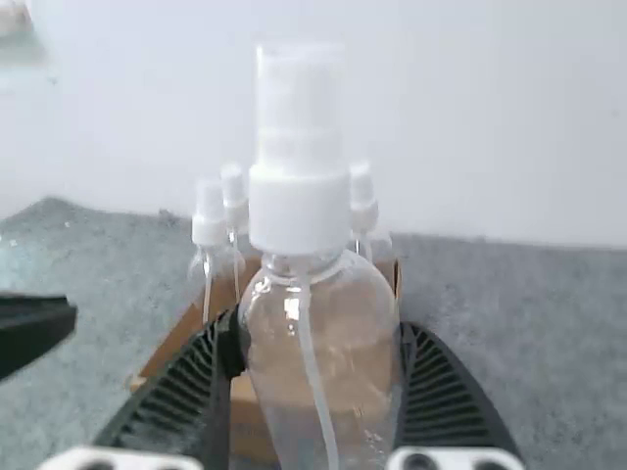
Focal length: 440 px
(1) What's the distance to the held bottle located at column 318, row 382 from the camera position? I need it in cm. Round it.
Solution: 11 cm from the camera.
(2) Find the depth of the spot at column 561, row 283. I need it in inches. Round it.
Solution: Estimated at 16 in.
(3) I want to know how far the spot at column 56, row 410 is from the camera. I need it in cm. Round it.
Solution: It's roughly 33 cm from the lens.
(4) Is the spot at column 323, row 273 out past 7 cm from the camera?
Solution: Yep
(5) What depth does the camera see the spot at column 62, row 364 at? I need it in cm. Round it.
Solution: About 37 cm from the camera.
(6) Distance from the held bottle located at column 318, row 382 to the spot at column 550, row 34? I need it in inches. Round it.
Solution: Around 15 in.
